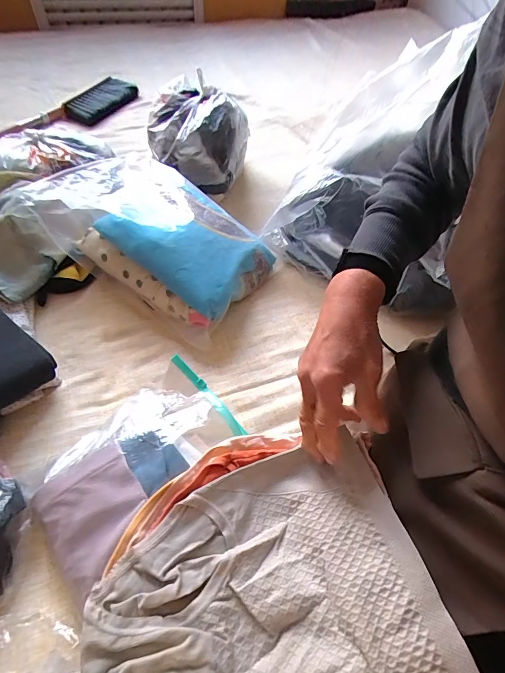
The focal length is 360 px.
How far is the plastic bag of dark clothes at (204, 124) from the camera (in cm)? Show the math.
Edges: (155, 102), (243, 165)
True span ≈ 20.7 cm
Apparent span = √((243 − 155)² + (165 − 102)²) = 108 px
Distance from the camera = focal length × true span ÷ apparent span = 360 × 20.7 ÷ 108 = 69.0 cm
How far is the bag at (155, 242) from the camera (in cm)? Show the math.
Edges: (53, 177), (225, 315)
True span ≈ 36.3 cm
Apparent span = √((225 − 53)² + (315 − 177)²) = 221 px
Distance from the camera = focal length × true span ÷ apparent span = 360 × 36.3 ÷ 221 = 59.1 cm
